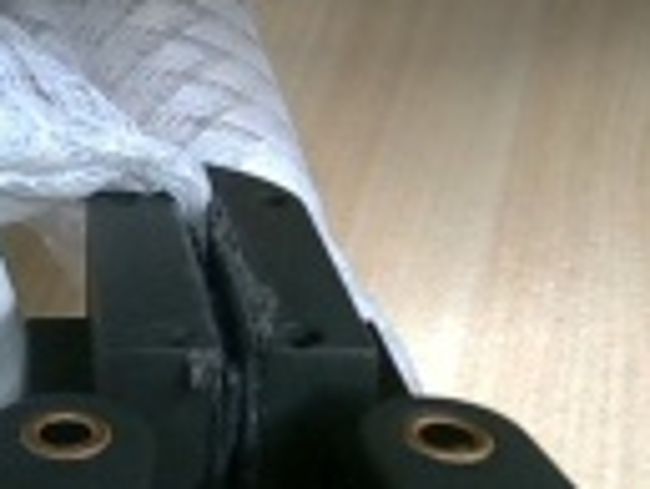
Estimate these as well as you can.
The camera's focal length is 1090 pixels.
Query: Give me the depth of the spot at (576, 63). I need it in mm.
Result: 183 mm
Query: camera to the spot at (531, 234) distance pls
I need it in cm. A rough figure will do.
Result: 16 cm
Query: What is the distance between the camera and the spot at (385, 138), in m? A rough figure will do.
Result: 0.16 m
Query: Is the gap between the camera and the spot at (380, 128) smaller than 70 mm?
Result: nope
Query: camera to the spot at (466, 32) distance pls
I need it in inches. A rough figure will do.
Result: 7 in
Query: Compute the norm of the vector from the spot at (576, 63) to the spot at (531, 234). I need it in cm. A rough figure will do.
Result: 3 cm
